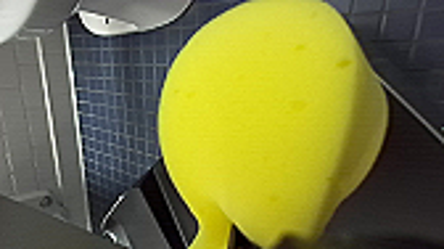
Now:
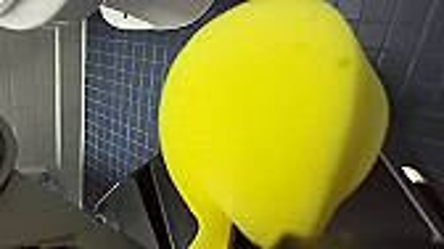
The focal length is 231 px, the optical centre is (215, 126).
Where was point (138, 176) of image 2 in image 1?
[143, 184]
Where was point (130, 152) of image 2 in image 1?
[133, 162]
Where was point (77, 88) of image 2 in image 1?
[68, 104]
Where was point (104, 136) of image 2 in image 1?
[101, 149]
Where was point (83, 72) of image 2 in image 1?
[72, 88]
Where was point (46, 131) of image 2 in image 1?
[42, 152]
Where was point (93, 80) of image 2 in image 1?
[85, 94]
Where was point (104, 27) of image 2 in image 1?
[87, 37]
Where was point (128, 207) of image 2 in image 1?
[136, 220]
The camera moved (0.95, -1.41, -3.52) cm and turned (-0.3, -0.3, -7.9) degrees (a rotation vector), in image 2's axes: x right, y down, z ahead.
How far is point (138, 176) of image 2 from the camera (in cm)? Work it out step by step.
In image 1: (143, 184)
Lens distortion: small
Without the rotation = (143, 184) rotated by (0.3, 0.3, 7.9) degrees = (137, 172)
Shift in y = 172 − 176 = -4 px, too small to triangulate
Estimated depth ≈ 50.9 cm
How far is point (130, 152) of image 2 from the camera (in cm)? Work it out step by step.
In image 1: (133, 162)
Lens distortion: small
Without the rotation = (133, 162) rotated by (0.3, 0.3, 7.9) degrees = (130, 149)
Shift in y = 149 − 152 = -3 px, too small to triangulate
Estimated depth ≈ 91.9 cm
